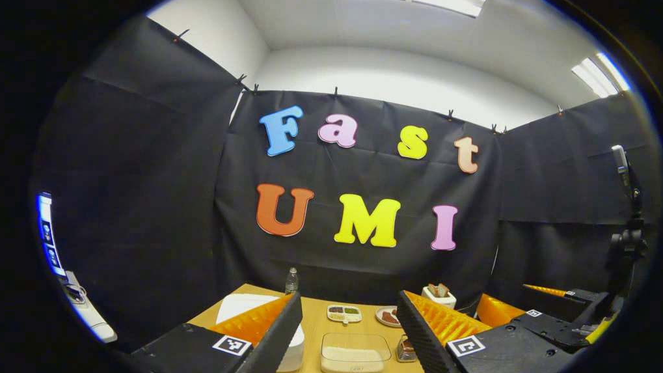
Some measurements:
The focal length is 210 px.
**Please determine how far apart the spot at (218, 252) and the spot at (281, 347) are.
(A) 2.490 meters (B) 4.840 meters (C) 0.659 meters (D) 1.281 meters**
D

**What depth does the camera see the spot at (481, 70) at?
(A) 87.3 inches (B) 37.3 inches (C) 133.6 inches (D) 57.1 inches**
D

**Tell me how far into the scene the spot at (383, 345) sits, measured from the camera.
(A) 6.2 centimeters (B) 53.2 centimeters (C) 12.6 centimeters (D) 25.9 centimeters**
B

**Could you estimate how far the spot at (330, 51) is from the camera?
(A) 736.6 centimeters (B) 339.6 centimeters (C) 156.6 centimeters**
C

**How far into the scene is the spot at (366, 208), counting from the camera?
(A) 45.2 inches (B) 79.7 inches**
A

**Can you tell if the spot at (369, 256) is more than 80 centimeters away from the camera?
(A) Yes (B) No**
A

